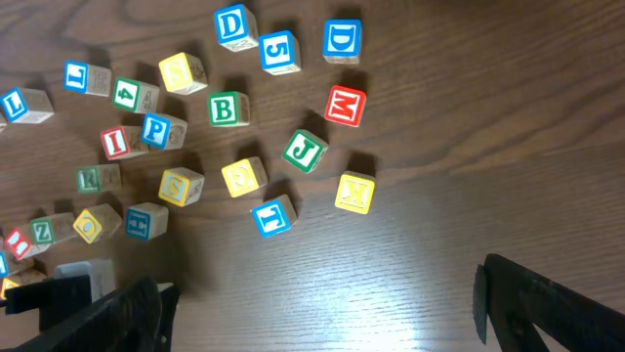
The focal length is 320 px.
so is the wooden cube at (99, 220) left of the tool tip or what
Answer: yes
How do I reposition the tool tip sideways and up or down so it's aimed at the red-edged cube at (348, 99)?
Answer: right by 3.2 centimeters, up by 1.7 centimeters
Quick one: lateral offset from the jaws to the wooden block at (146, 214)?
Answer: left by 17.1 centimeters
In the approach direction, what's the distance between the fingertips and the red-edged cube at (348, 99)?
Answer: 20.1 centimeters
Could you estimate how far the wooden cube at (99, 220) is from the camera?
Answer: 34.7 centimeters
How far forward of the tool tip is the wooden block at (146, 214), along the tool axis?
Answer: 20.9 centimeters
